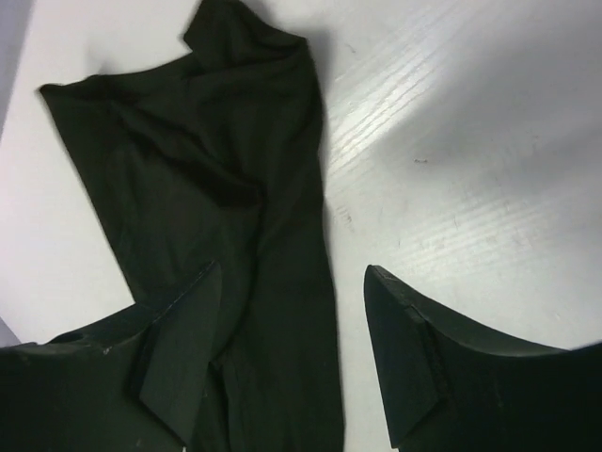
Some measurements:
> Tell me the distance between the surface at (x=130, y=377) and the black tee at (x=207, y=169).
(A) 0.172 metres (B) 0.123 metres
A
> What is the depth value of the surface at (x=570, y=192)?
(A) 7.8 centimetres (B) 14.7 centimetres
B
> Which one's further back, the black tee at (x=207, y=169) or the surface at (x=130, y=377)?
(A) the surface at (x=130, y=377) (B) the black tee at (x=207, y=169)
B
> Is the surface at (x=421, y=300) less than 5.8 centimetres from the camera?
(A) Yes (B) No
B
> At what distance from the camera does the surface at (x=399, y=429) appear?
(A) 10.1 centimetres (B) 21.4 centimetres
A
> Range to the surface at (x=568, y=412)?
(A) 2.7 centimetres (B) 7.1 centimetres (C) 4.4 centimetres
C
